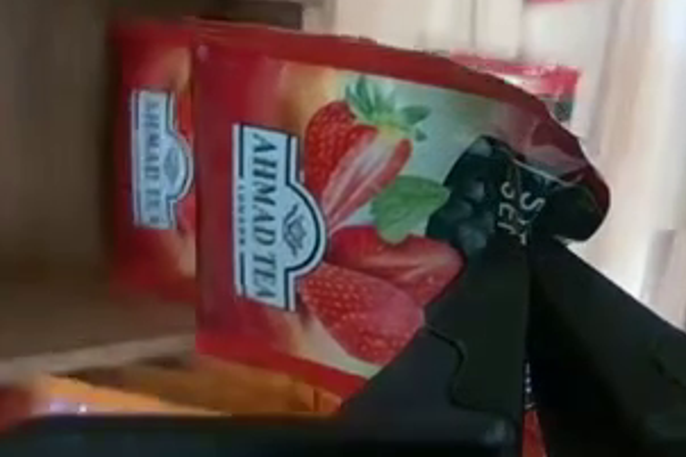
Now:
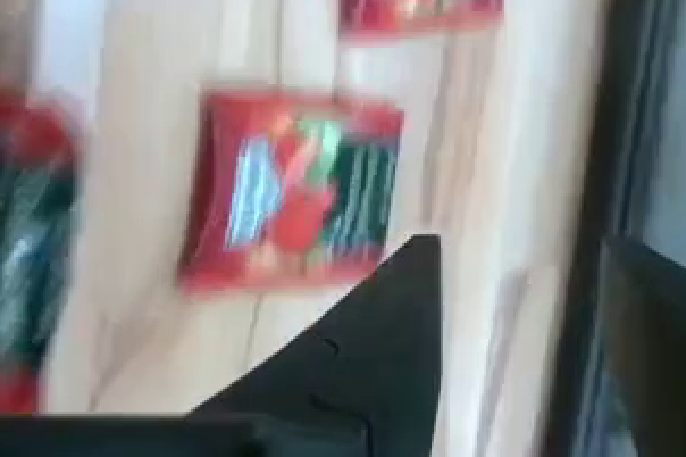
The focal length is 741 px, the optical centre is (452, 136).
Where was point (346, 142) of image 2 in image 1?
hidden
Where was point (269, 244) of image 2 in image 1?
hidden
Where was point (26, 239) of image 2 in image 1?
hidden
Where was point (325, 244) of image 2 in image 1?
hidden
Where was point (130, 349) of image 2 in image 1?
hidden
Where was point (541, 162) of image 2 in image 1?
out of view
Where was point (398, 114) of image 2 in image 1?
[572, 76]
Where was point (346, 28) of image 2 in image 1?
out of view
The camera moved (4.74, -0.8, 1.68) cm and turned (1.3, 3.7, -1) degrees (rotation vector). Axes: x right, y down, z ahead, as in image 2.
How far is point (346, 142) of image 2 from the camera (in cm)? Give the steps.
Match in image 1: hidden, so can't triangulate
Depth: about 25.6 cm
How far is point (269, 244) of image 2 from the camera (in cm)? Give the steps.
Match in image 1: hidden, so can't triangulate
Depth: about 24.1 cm
